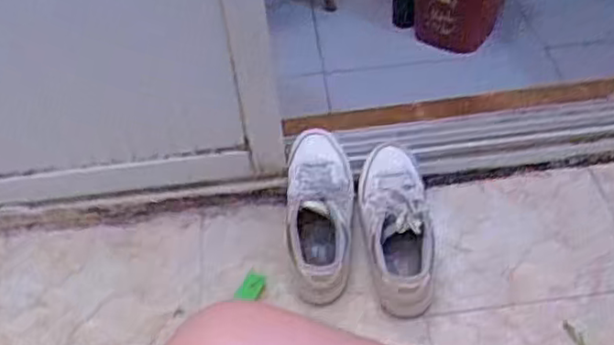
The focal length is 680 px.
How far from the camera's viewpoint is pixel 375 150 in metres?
1.022

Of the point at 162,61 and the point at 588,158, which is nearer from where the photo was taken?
the point at 162,61

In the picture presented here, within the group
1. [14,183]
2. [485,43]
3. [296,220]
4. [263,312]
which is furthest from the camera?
[485,43]

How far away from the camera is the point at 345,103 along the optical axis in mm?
1906

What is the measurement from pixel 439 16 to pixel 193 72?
925 millimetres

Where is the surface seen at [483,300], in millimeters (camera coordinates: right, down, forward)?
(233, 169, 900)

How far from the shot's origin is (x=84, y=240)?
101.0 cm

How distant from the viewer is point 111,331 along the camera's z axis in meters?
0.921

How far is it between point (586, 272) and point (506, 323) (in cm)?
13.9

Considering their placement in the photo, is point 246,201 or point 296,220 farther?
point 246,201

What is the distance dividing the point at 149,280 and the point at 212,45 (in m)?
0.349

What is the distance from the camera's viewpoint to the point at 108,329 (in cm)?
92.3

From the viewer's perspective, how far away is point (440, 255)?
0.943 meters

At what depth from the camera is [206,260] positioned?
3.252 ft

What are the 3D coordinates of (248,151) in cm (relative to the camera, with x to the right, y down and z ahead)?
(-8.6, -3.0, 100.5)

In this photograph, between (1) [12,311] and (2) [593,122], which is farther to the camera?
(2) [593,122]

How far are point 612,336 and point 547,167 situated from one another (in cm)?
27.8

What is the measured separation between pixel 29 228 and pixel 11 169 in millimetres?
101

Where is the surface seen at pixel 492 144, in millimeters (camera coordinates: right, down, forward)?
(284, -43, 1044)

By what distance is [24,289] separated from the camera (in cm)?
97.5

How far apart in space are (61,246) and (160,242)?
0.148 meters

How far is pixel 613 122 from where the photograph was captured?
3.507ft

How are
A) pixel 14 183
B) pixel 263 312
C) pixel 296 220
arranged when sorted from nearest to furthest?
pixel 263 312, pixel 296 220, pixel 14 183
